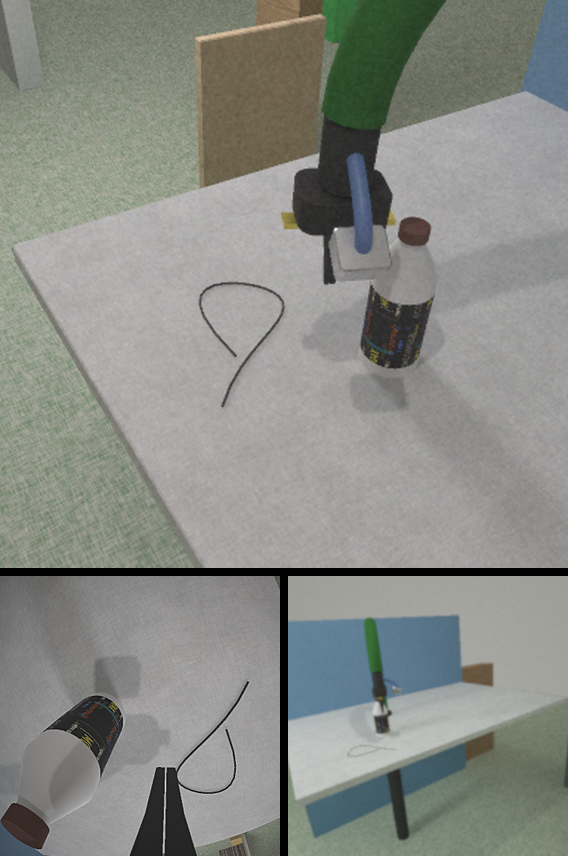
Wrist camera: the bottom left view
### So how far away from us is the bottle located at (x=64, y=767) in this picture? Answer in m. Leave out the unit.
0.101

### I'd like the distance from the camera to point (x=197, y=637). Answer in m. Leave out the unit.
0.181

### How far into the scene is point (x=118, y=685), counting from the camera? Answer in m. Leave out the unit.
0.215

### How far off is point (x=114, y=595) from whoever took this picture? Answer in m. Leave out the unit.
0.174

### Compared with point (x=48, y=835), is point (x=87, y=687) farther from the camera?
no

